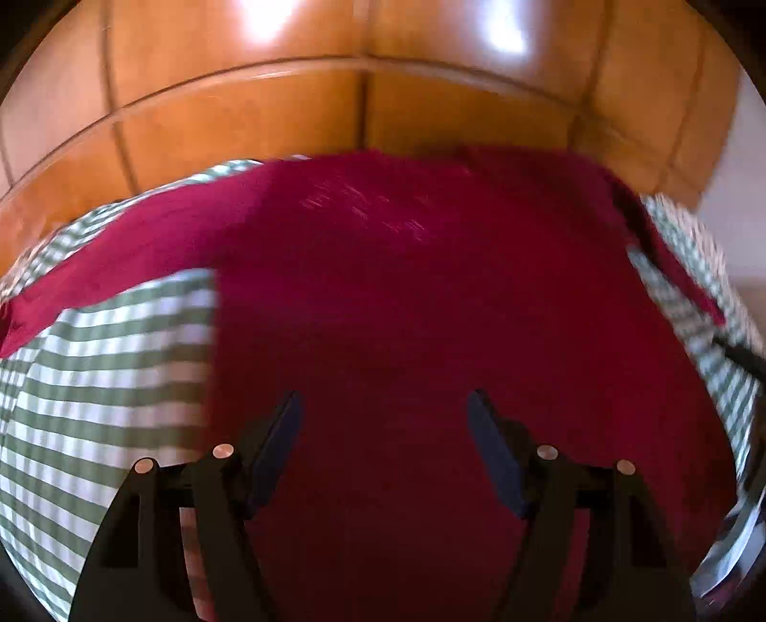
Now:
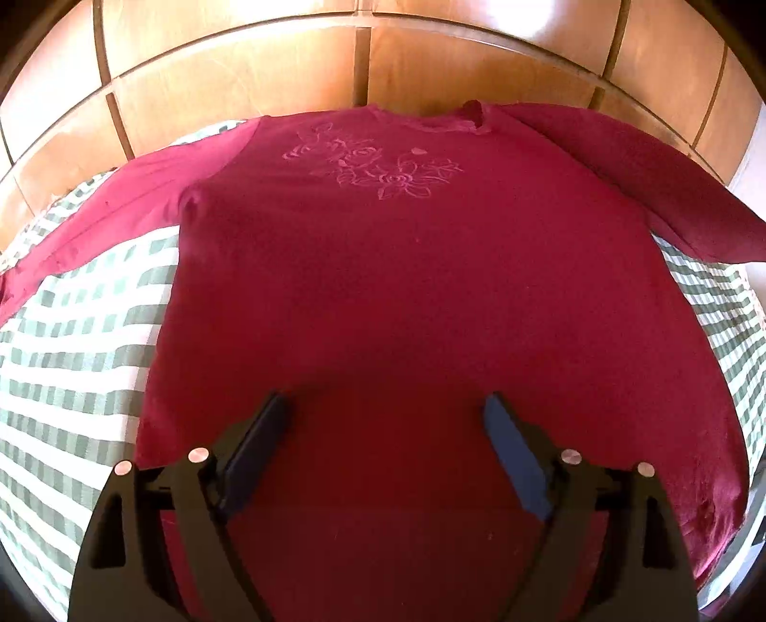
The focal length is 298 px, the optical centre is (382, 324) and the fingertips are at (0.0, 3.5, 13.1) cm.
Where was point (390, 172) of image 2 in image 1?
[399, 218]
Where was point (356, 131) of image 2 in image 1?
[365, 179]
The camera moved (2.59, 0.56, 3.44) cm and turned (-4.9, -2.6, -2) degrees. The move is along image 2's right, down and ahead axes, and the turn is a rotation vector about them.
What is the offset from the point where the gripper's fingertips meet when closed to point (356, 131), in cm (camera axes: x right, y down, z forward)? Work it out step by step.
Match in image 1: (365, 179)
Lens distortion: too large to triangulate
Depth ≈ 24.1 cm
Right of the camera ≈ -2.5 cm
Down from the camera ≈ -18.5 cm
From the fingertips = (right, down, depth) − fingertips = (-2.5, -18.5, 24.1) − (0.0, 3.5, 13.1) = (-2.5, -22.0, 11.0) cm
Is that point where the fingertips would close? no
